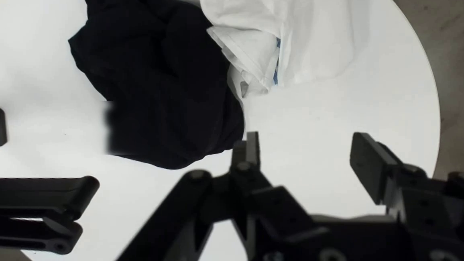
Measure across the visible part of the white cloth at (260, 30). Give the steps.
True size ≈ 22.1 cm
Opposite edges: (209, 33), (351, 27)
Size in the image = √((351 − 209)² + (33 − 27)²) = 142 px
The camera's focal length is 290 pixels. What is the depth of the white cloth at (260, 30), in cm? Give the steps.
Distance = focal length × true size / size in the image = 290 × 22.1 / 142 = 45.1 cm
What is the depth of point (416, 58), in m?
0.53
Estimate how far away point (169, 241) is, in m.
0.09
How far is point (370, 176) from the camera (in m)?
0.15
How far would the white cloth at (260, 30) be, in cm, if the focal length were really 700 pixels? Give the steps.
Distance = focal length × true size / size in the image = 700 × 22.1 / 142 = 108.9 cm
